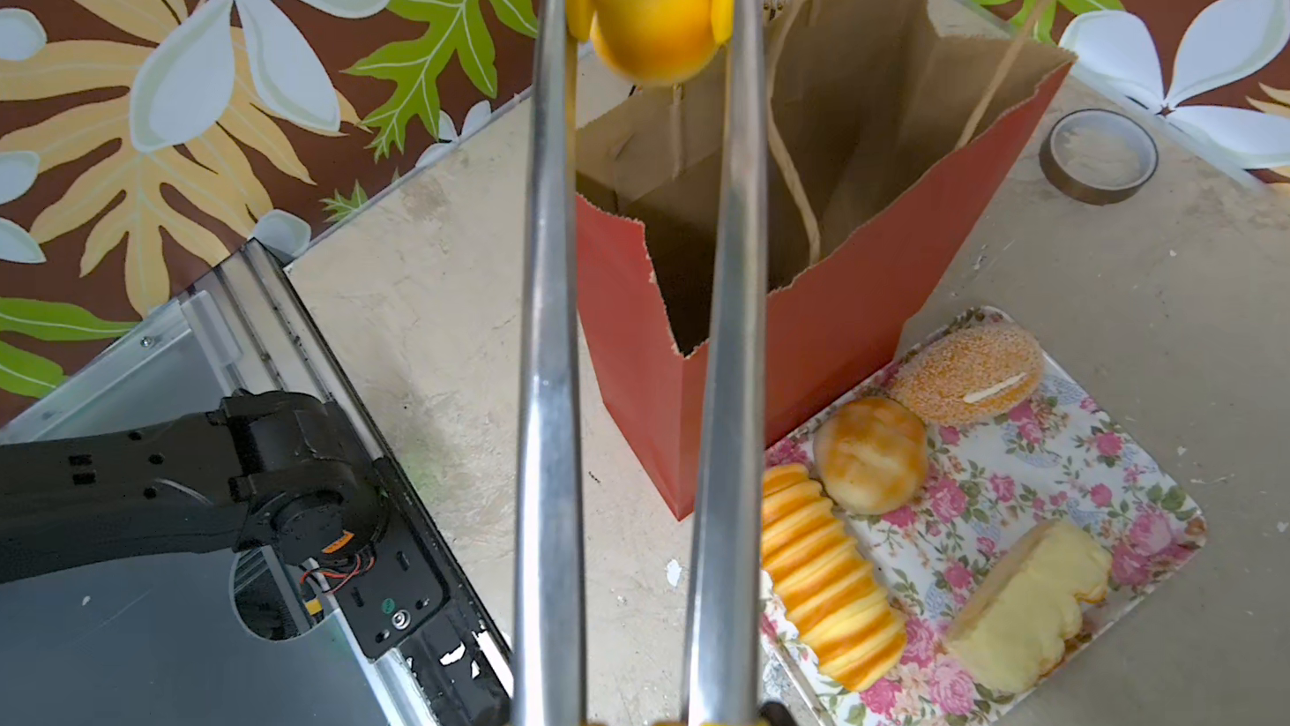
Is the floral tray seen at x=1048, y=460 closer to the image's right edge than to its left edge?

yes

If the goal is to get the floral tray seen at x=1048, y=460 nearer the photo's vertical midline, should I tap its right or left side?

right

